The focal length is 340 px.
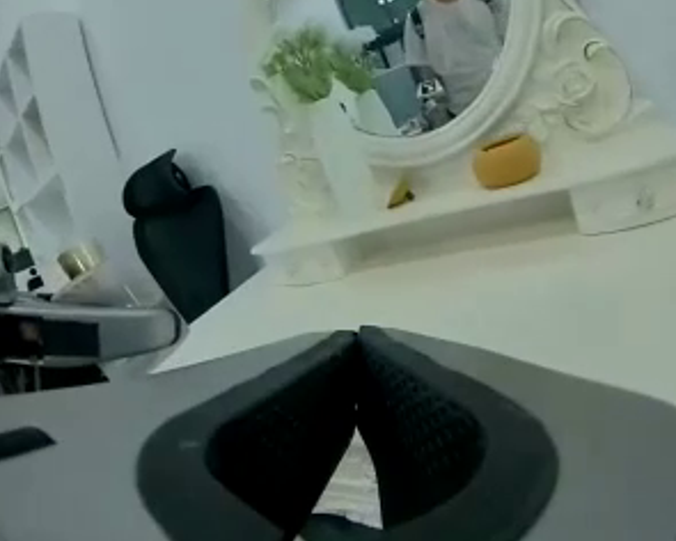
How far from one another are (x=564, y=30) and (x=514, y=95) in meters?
0.122

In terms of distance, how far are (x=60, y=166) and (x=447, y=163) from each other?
131.6cm

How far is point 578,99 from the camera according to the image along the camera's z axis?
38.4 centimetres

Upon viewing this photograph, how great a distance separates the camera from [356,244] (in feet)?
2.112

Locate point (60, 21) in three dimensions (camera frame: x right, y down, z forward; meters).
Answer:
(-1.172, -0.893, 0.955)

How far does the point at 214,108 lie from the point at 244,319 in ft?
1.909

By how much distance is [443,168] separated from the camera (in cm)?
53.6

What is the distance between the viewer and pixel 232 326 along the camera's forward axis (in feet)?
2.071

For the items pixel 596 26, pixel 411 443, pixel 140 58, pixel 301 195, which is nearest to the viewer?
pixel 411 443

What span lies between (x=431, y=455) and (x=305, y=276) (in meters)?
0.565

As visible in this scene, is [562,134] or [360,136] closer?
[562,134]

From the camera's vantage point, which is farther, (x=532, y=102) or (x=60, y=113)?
(x=60, y=113)

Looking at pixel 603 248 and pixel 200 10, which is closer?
pixel 603 248

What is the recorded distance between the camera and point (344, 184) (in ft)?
1.801

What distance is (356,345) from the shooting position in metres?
0.112

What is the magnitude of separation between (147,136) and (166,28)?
0.381 m

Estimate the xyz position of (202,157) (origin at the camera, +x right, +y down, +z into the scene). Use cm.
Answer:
(-40.6, -31.6, 95.5)

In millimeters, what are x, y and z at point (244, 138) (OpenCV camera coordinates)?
(-251, -331, 842)

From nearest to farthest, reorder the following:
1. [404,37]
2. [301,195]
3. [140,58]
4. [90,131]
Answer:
[404,37]
[301,195]
[140,58]
[90,131]

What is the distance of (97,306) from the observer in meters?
0.188

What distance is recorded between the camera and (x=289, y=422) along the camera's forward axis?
90 millimetres

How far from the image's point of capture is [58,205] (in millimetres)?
1317

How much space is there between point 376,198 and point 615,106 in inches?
15.67
